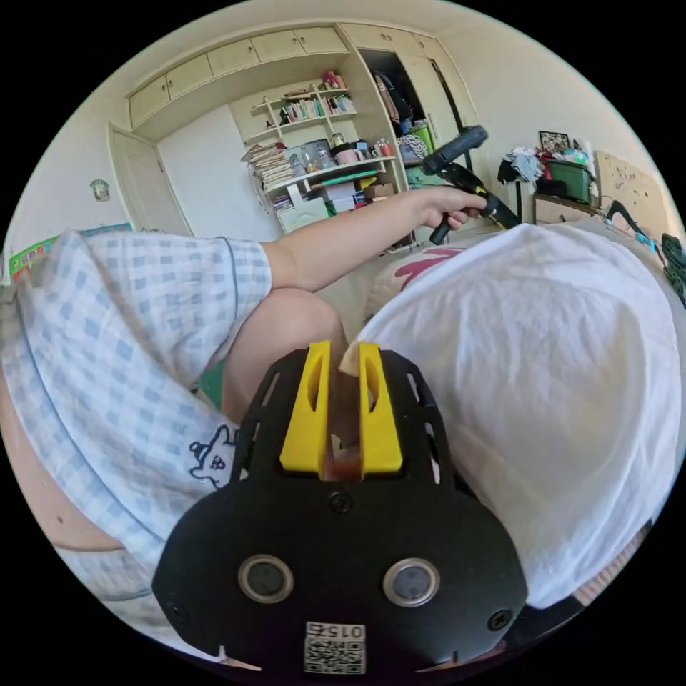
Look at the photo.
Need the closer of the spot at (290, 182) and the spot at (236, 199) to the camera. spot at (290, 182)
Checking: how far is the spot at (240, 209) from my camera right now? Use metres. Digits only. 1.48
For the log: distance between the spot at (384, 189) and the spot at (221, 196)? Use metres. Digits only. 1.46
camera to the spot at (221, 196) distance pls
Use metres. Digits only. 1.36
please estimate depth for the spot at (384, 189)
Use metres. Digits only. 1.35
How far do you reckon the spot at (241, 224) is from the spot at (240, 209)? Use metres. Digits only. 0.14
